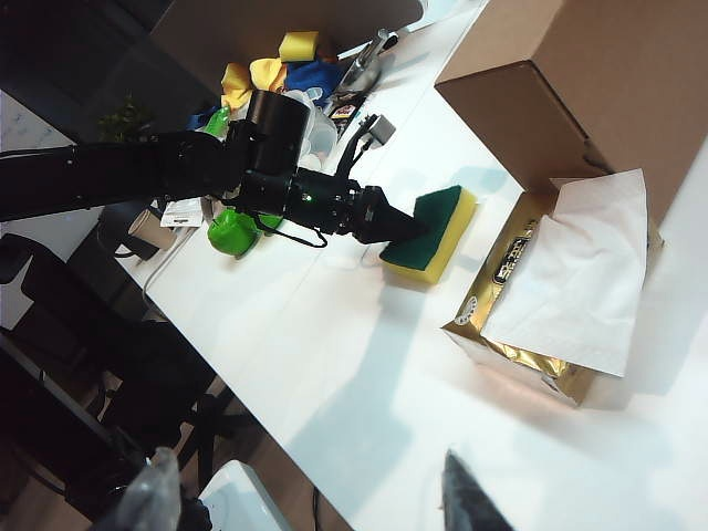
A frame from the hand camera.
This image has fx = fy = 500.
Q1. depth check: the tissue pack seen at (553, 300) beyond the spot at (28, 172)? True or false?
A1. false

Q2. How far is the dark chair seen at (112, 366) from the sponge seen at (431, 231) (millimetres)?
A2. 1579 mm

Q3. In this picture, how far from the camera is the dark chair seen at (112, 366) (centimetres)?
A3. 173.9 cm

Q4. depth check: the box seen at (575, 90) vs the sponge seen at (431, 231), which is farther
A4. the sponge

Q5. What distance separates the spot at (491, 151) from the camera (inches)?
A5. 15.2 in

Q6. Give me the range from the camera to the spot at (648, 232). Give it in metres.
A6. 0.338 m

